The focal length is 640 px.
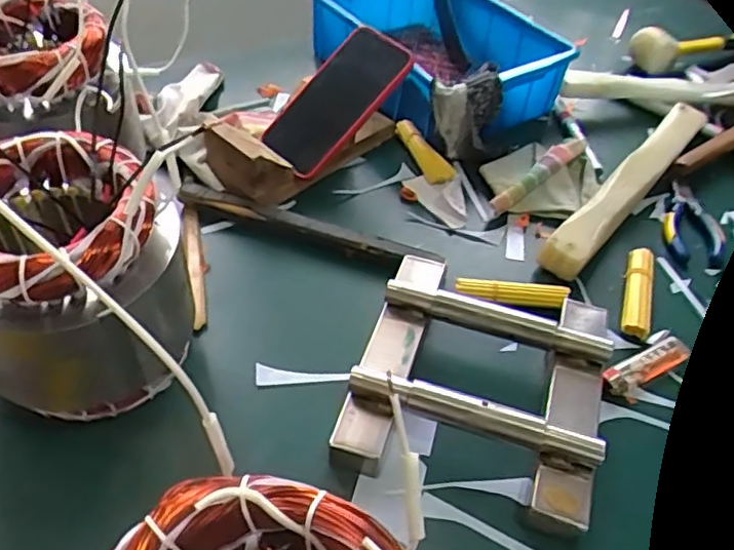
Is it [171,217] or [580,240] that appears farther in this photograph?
[580,240]

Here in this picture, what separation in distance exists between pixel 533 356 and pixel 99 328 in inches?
13.14

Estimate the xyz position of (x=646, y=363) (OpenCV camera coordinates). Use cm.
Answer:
(22.7, 7.2, 52.5)

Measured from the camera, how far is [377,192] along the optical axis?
2.209 feet

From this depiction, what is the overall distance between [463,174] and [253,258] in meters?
0.247

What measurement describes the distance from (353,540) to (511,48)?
0.774 metres

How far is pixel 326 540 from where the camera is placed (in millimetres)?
250

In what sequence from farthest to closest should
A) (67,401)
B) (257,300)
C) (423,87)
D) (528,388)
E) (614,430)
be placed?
1. (423,87)
2. (257,300)
3. (528,388)
4. (614,430)
5. (67,401)

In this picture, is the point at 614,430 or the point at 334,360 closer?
the point at 614,430

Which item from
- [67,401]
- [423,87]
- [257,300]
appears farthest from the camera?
[423,87]

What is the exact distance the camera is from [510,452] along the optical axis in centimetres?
46.2

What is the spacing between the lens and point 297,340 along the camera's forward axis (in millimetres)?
601

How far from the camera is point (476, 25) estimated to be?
873mm

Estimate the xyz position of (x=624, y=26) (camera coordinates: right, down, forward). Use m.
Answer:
(0.413, -0.399, 1.034)

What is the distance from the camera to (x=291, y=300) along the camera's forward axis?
0.605 meters

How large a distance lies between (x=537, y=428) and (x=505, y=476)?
0.045m

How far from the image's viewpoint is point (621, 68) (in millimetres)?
929

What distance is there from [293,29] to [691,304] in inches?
22.54

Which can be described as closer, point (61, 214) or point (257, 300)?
point (61, 214)

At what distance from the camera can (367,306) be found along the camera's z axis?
0.586 meters

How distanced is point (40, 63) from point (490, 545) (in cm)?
48.9

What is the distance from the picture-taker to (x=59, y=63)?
0.498 metres

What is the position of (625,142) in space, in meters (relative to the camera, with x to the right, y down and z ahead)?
(0.309, -0.159, 0.770)
